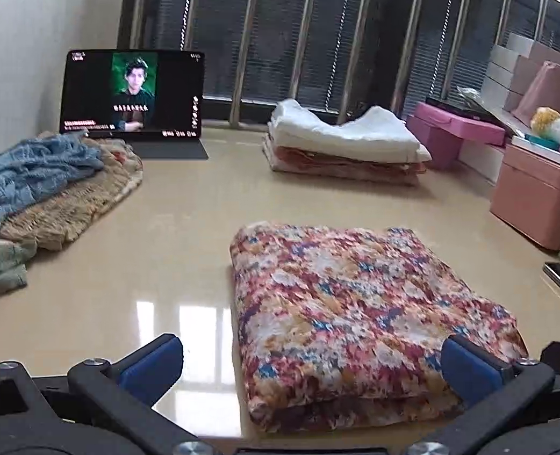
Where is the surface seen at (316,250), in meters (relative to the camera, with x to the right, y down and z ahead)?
(0.029, 0.018, 0.312)

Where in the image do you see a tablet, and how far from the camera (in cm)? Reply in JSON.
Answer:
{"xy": [133, 95], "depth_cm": 71.0}

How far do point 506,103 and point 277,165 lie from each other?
556 millimetres

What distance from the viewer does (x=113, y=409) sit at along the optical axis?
0.233ft

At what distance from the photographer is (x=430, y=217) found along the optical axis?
0.563 metres

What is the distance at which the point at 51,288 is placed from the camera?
29.7cm

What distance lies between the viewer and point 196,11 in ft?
2.684

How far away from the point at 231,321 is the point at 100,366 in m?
0.210

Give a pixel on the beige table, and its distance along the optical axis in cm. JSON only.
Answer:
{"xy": [172, 230], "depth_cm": 42.5}

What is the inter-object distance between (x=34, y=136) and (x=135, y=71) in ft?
0.762

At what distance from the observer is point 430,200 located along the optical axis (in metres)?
0.633

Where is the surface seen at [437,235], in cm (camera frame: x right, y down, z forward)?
(20.8, 1.0, 50.5)

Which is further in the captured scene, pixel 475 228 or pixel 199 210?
pixel 475 228

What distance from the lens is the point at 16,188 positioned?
36.7cm

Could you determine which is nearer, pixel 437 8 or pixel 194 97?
pixel 194 97

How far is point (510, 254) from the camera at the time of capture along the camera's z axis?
48.2cm

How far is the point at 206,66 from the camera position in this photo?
88.6 cm

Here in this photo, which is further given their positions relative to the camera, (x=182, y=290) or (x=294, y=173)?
(x=294, y=173)

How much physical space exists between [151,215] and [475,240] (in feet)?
1.389

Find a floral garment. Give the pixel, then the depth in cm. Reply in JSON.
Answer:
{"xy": [355, 310], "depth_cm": 26.4}
